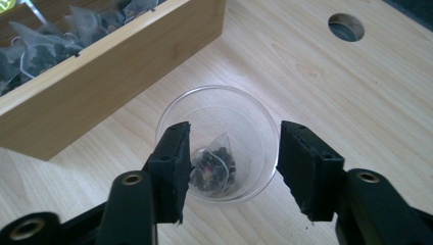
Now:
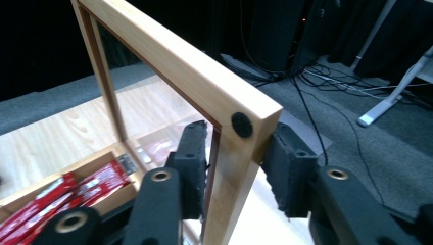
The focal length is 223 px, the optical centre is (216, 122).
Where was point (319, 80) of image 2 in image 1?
out of view
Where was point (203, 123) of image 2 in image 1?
moved
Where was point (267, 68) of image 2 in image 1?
out of view
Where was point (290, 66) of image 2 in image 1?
out of view
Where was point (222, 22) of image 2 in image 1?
out of view
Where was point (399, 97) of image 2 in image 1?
out of view
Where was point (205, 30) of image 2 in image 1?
out of view
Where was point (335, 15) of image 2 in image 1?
out of view
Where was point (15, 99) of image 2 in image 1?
out of view
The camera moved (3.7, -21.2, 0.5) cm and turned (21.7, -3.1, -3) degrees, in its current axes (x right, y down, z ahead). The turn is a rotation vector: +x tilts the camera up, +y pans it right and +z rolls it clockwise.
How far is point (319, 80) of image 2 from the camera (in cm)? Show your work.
Match in image 1: out of view, so can't triangulate
Depth by eye ≈ 174.6 cm
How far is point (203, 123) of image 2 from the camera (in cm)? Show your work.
Match in image 1: it moved, so can't triangulate
Depth by eye ≈ 9.8 cm
